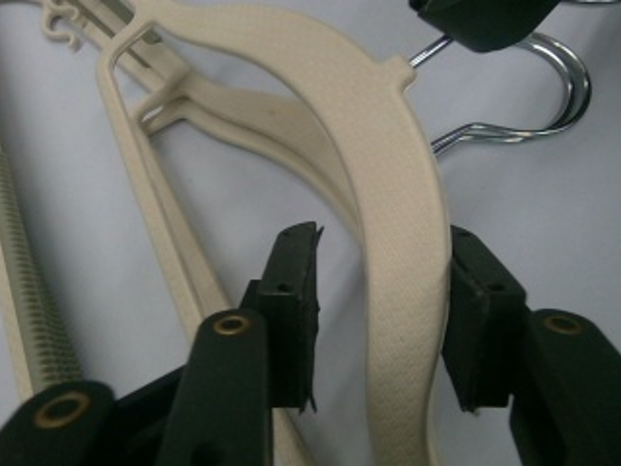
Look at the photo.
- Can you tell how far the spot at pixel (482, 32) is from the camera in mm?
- 84 millimeters.
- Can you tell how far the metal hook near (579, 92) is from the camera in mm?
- 142 millimeters.
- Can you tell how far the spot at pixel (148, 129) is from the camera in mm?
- 164 millimeters.
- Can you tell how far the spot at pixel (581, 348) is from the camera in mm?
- 60 millimeters.
